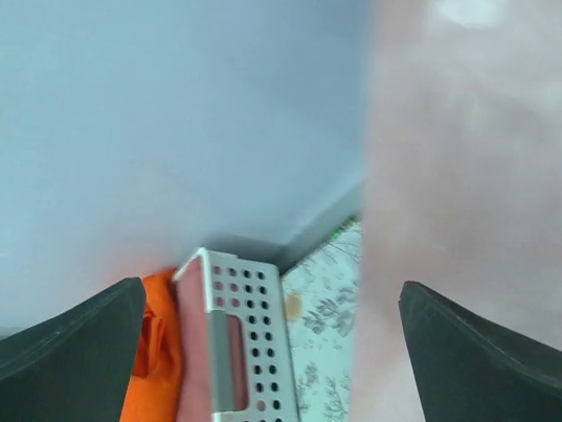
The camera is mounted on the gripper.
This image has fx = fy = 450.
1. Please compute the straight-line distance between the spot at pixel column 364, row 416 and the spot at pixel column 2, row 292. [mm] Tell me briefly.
Somewhere around 391 millimetres.
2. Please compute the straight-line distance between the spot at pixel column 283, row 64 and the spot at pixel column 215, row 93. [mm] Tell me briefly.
Somewhere around 43 millimetres.
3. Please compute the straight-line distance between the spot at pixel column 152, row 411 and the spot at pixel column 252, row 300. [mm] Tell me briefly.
Somewhere around 125 millimetres.
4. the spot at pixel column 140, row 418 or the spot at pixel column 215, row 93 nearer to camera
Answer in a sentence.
The spot at pixel column 215, row 93 sits closer.
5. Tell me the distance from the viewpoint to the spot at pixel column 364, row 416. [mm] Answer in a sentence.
Its depth is about 309 millimetres.
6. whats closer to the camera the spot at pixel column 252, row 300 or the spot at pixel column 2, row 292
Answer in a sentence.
The spot at pixel column 252, row 300 is closer to the camera.
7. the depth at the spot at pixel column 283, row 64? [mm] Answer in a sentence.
It's roughly 248 millimetres from the lens.
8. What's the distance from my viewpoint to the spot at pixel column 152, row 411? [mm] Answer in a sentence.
It's about 370 millimetres away.
